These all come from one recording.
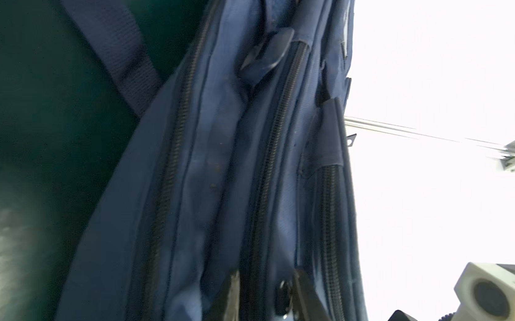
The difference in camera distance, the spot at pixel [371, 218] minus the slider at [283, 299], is 64.6 centimeters.
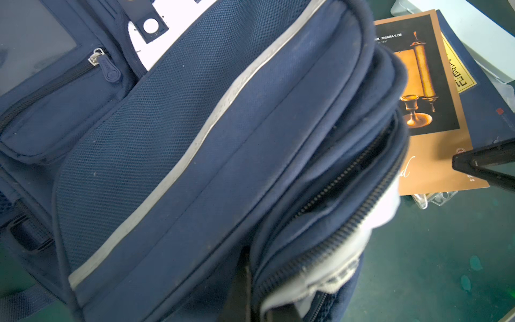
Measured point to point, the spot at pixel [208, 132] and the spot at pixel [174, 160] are 3.6 centimeters apart.
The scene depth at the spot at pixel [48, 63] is 17.1 centimeters.
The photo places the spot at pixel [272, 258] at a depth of 7.4 centimeters.
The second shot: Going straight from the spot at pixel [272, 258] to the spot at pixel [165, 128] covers 10.2 centimeters.
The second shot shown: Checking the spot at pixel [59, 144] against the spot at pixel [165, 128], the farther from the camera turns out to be the spot at pixel [59, 144].
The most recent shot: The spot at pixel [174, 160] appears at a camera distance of 11.5 centimeters.
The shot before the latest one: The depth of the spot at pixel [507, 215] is 59.2 centimeters.
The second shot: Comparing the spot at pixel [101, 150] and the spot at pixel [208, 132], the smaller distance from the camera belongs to the spot at pixel [208, 132].
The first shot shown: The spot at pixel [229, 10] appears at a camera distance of 9.2 centimeters.
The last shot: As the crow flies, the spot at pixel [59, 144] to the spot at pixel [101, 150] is 7.9 centimeters.
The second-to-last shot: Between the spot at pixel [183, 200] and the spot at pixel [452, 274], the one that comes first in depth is the spot at pixel [183, 200].
